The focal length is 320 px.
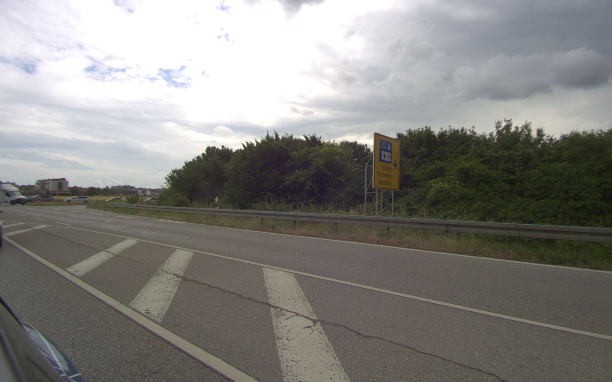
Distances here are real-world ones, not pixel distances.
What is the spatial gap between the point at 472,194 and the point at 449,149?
5362 millimetres

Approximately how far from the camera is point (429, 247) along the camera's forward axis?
328 inches

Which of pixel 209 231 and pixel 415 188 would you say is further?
pixel 415 188

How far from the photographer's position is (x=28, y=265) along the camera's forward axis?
679cm

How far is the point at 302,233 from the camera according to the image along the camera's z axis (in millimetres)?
11324

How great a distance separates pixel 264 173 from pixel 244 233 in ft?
40.9

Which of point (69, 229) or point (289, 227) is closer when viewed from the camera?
point (289, 227)

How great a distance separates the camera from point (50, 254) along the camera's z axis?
8.08 m

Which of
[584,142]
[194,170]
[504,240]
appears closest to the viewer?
[504,240]

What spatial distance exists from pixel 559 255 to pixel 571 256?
26 centimetres

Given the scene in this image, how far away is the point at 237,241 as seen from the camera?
1011 cm

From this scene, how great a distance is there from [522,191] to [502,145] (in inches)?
181

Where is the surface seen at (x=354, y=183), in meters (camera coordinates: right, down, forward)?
(3.79, -0.45, 22.56)

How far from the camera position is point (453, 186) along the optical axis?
1723cm

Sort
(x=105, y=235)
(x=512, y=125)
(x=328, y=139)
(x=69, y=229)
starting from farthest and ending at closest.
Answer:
(x=328, y=139) > (x=512, y=125) > (x=69, y=229) > (x=105, y=235)

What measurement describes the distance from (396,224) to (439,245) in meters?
1.50

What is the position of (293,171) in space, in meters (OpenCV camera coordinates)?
(-0.59, -1.38, 24.14)

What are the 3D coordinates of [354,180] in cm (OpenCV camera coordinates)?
(368, -65, 2196)

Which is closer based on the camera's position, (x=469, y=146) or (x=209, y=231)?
(x=209, y=231)

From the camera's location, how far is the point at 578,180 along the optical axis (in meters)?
14.1

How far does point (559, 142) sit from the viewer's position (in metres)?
18.0

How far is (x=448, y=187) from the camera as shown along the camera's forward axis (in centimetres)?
1714

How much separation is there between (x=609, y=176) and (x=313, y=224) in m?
13.6
